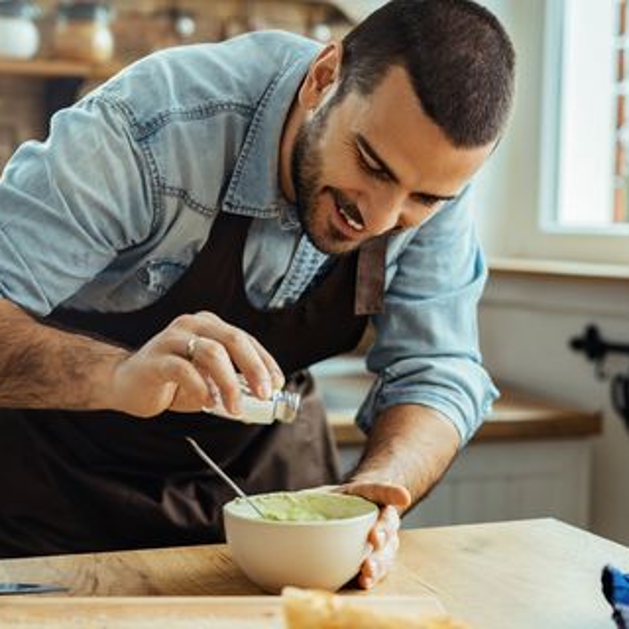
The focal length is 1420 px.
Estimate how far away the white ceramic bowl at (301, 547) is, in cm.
120.0
